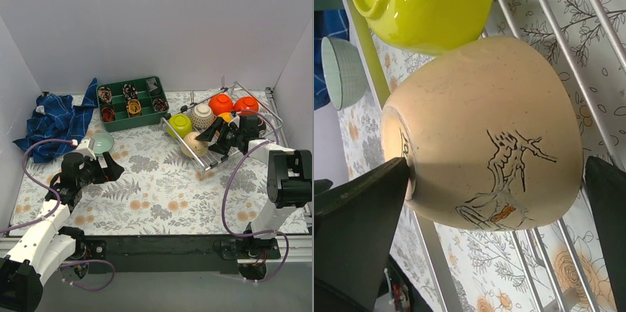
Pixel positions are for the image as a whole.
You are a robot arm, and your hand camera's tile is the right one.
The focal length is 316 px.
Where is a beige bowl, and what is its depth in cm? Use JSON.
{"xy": [492, 129], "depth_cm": 12.9}
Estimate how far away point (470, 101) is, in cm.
13.0
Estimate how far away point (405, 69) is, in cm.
39.4
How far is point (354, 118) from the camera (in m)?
0.652
